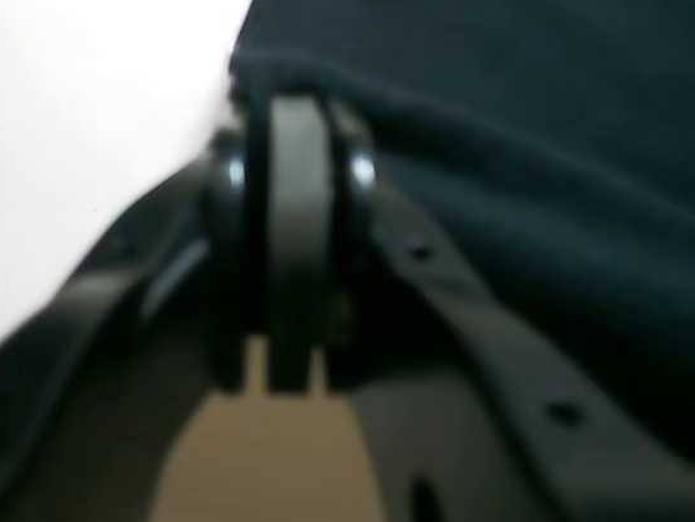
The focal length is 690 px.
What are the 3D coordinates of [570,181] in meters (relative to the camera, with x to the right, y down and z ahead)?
(0.078, -0.029, 0.255)

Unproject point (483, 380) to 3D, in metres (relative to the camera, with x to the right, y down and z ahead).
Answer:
(0.013, 0.011, 0.071)

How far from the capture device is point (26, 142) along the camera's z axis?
0.869 feet

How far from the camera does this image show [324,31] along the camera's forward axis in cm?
27.4

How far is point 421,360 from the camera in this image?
8.6cm

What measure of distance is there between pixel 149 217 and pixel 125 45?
21.0 cm

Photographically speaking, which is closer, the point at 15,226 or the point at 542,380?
the point at 542,380

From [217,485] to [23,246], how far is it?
0.382 feet

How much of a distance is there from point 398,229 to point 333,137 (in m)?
0.019

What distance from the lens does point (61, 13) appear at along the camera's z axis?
0.273 meters

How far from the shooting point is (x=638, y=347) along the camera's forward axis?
24.4cm

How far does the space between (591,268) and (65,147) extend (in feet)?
0.659

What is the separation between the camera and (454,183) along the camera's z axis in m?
0.251

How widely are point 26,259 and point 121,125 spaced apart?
0.065 metres

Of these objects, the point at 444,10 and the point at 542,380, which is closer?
the point at 542,380

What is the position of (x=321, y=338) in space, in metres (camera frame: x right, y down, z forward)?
(-0.004, 0.011, 0.106)

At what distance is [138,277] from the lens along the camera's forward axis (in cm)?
7.9

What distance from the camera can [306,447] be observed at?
0.845 ft

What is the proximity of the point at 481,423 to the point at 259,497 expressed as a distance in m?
0.200

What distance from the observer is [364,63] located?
0.272 meters

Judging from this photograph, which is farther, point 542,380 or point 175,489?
point 175,489
